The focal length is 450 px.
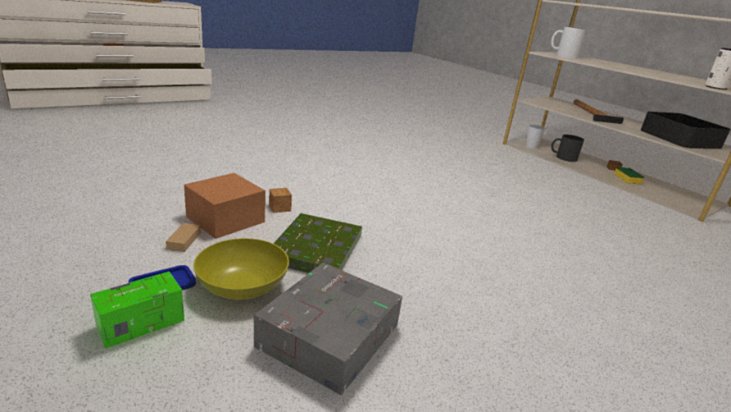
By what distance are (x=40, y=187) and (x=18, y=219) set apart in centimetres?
18.8

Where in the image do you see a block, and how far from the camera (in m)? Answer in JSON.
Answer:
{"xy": [280, 199], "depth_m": 1.248}

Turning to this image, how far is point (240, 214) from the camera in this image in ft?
3.717

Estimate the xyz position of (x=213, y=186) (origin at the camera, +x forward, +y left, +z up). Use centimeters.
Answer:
(115.0, 38.6, 4.9)

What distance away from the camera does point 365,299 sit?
83.6 cm

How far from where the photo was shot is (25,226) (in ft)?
3.486

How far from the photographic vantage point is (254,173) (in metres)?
1.492

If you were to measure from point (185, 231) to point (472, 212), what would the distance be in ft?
2.708

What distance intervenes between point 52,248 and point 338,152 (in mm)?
1016

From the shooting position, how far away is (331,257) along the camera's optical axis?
1033mm

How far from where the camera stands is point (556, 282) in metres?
1.093

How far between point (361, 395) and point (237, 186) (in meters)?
0.650

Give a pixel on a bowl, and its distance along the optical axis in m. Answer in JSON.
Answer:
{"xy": [241, 267], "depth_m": 0.995}

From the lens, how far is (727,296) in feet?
3.674

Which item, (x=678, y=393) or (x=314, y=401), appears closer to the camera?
(x=314, y=401)

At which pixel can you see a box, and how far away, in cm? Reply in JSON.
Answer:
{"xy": [224, 204], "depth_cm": 108.6}

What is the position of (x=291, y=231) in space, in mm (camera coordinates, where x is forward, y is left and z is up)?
(1121, 183, -62)

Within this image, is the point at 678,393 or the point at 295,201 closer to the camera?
the point at 678,393

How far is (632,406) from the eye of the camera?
0.769 metres

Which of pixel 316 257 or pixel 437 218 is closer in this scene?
pixel 316 257
